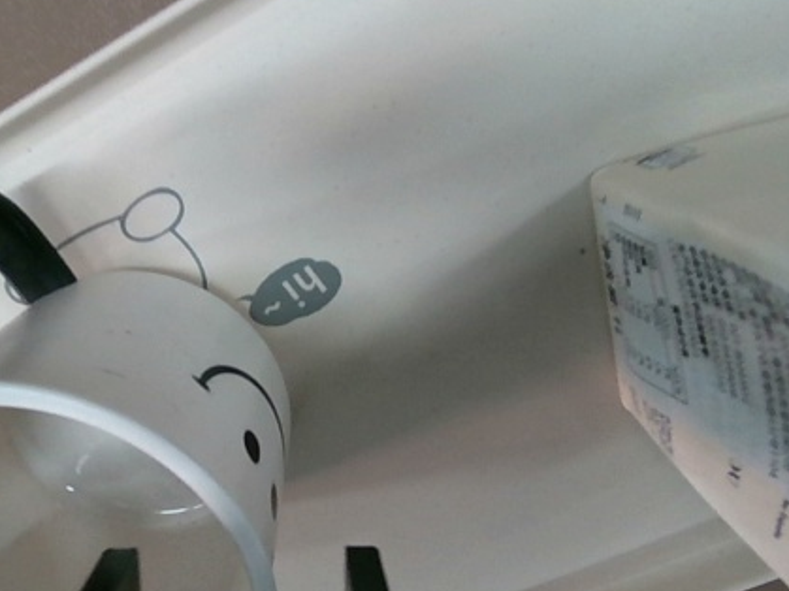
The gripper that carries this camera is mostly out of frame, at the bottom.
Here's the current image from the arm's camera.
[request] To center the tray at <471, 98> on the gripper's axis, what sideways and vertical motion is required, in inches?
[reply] 2 right, 4 up
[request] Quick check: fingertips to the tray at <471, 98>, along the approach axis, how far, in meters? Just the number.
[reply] 0.03
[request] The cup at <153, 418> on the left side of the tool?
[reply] yes
